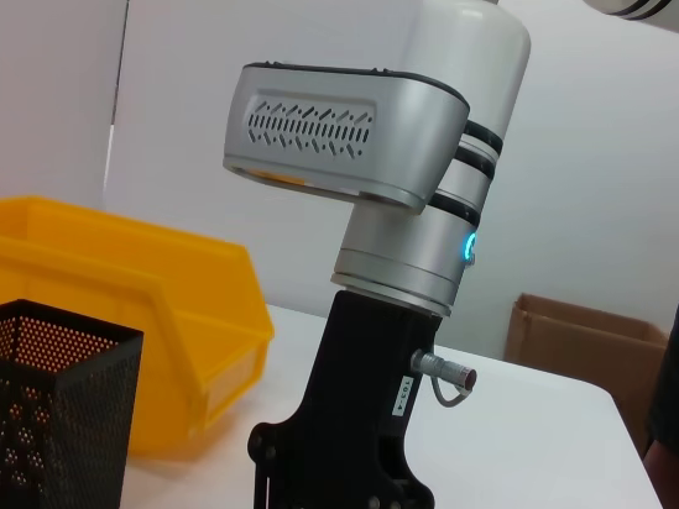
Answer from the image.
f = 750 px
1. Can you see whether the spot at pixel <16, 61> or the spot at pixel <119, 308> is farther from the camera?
the spot at pixel <16, 61>
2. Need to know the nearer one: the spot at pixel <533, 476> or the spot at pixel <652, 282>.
the spot at pixel <533, 476>
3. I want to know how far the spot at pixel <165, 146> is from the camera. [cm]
about 85.6 cm
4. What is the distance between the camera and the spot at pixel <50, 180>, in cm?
about 75.9 cm
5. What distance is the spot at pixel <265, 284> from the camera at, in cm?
about 87.3 cm
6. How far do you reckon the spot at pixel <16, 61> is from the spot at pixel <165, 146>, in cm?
about 21.3 cm
